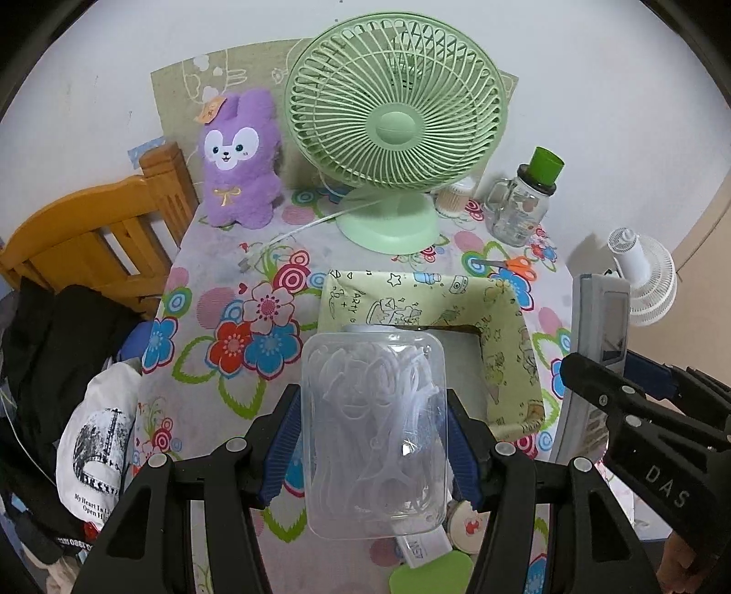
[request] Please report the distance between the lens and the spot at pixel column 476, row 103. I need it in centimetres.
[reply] Maybe 17.7 cm.
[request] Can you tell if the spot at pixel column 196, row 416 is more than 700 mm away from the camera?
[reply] no
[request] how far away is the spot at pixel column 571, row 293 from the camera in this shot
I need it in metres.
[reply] Around 0.422 m.
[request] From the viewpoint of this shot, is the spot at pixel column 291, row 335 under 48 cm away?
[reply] yes
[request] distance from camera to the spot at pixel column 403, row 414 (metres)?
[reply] It's roughly 0.109 m from the lens.
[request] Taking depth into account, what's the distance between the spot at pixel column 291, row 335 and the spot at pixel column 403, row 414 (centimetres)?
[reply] They're about 24.5 cm apart.
